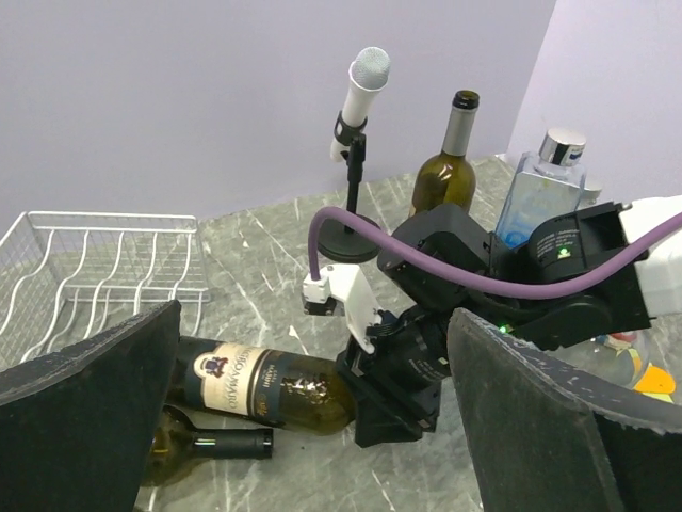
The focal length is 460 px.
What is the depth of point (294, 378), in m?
0.439
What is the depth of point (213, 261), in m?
0.710
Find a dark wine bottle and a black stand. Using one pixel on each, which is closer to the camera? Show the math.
Dark wine bottle: pixel (278, 388), depth: about 43.6 cm
Black stand: pixel (344, 245), depth: about 73.3 cm
Depths: 43.6 < 73.3
Closer: dark wine bottle
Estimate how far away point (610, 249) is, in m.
0.288
